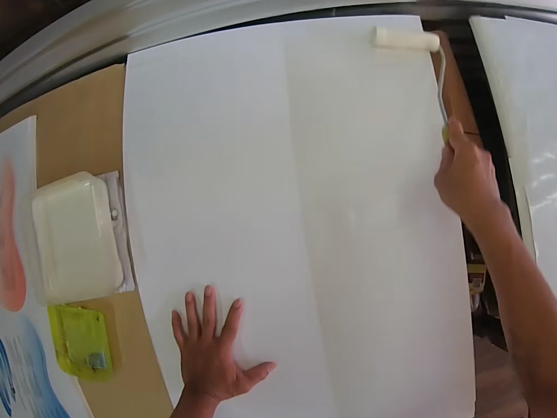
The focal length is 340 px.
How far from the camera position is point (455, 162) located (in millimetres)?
367

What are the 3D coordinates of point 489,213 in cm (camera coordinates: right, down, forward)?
(23.7, 0.5, 32.8)

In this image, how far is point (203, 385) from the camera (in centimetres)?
44.8

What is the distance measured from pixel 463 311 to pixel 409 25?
484mm

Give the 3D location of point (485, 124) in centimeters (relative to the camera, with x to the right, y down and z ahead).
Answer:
(40.8, -17.4, 57.1)

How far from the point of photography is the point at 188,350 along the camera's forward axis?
473 mm

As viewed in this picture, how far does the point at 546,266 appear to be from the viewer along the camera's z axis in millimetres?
410

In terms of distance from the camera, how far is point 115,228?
501 millimetres

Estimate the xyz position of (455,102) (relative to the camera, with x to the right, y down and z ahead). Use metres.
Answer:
(0.292, -0.185, 0.497)

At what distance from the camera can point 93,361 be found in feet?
1.635

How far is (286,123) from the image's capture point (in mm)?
503

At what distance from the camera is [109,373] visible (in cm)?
49.1

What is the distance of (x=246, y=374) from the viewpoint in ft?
1.536

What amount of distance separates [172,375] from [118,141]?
37.6cm
